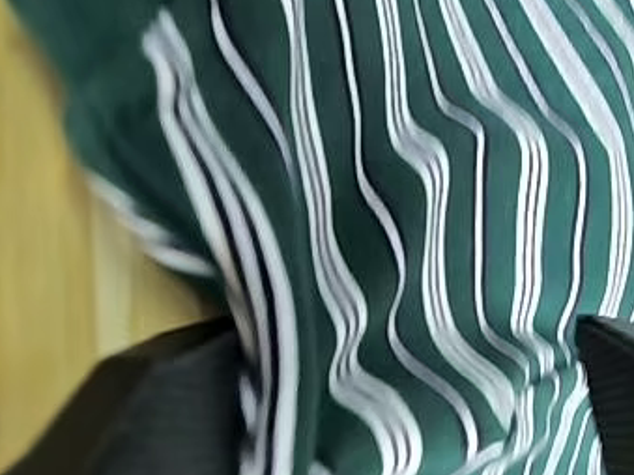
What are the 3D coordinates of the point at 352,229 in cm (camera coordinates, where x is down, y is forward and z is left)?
(-0.2, 12.0, -0.8)

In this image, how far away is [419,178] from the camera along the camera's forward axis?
129 mm

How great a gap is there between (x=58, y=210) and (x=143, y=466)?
50 millimetres

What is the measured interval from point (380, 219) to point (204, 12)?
0.055m

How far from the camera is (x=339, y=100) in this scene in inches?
4.97

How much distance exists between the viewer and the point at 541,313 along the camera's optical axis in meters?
0.138

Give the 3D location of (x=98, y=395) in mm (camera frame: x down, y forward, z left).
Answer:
(18, 67, 25)

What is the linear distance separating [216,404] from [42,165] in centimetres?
5.1

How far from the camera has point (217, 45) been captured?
4.64 inches

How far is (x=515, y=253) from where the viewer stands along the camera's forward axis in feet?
0.455

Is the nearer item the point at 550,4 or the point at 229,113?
the point at 229,113

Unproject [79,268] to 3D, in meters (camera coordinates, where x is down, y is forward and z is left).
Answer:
(0.005, 0.097, 0.039)

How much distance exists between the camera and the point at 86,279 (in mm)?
97

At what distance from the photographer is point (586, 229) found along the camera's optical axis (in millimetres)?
157

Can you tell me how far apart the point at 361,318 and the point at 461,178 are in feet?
0.150

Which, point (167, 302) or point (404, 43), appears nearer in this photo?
point (167, 302)

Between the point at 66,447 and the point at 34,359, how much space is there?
3.3 centimetres

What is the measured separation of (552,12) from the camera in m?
0.190

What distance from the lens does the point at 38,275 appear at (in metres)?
0.093

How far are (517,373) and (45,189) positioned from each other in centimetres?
10.4

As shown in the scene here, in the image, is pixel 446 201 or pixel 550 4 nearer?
pixel 446 201
